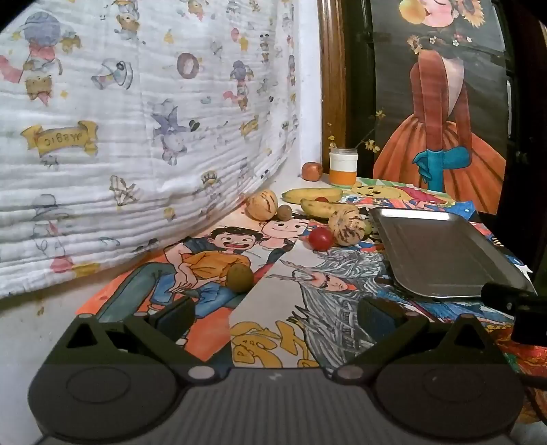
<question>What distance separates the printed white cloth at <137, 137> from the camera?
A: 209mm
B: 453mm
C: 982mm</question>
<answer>A</answer>
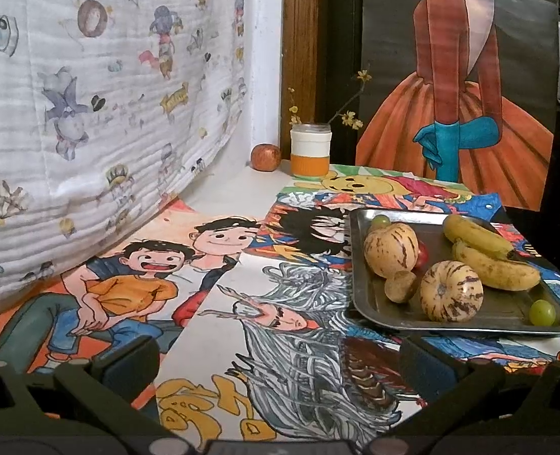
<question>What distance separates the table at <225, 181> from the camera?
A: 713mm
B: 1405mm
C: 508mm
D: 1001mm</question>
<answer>A</answer>
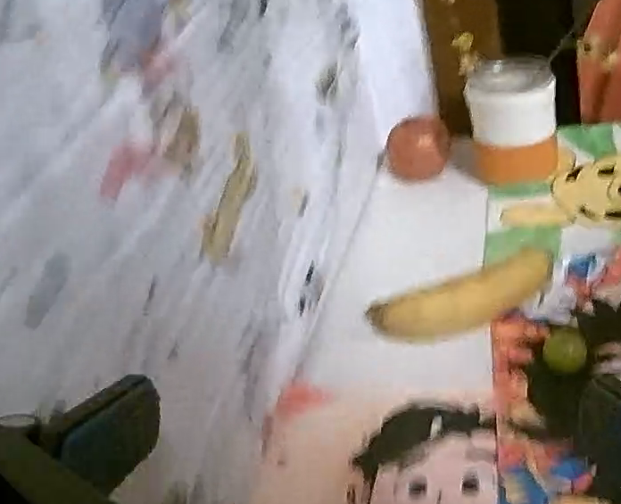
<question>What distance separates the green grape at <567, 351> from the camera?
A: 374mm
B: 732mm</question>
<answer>A</answer>
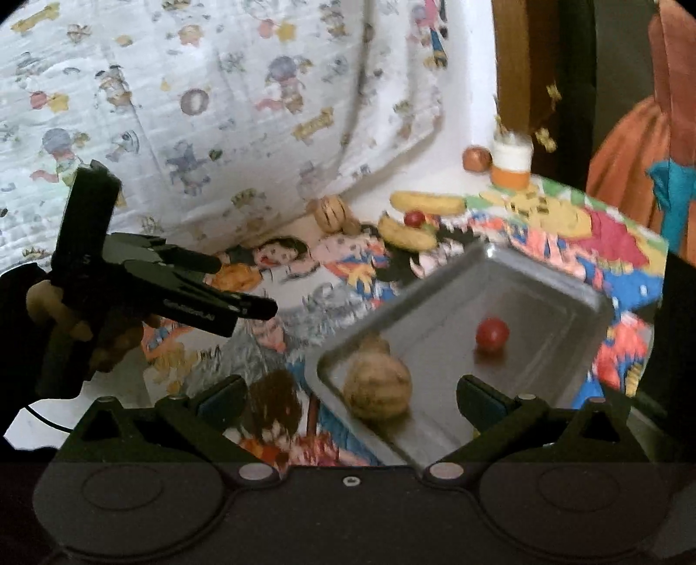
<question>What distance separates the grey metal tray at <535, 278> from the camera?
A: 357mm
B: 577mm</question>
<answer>A</answer>
